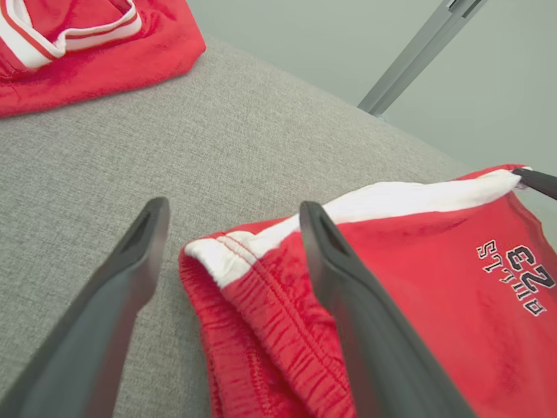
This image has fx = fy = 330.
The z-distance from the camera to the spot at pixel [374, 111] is 0.703 m.
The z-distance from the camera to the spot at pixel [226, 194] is 0.185 m.
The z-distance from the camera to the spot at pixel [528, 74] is 0.649 m.
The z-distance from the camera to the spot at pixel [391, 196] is 0.228 m.
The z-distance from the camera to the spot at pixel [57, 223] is 0.127 m.
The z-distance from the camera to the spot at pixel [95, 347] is 0.056 m.
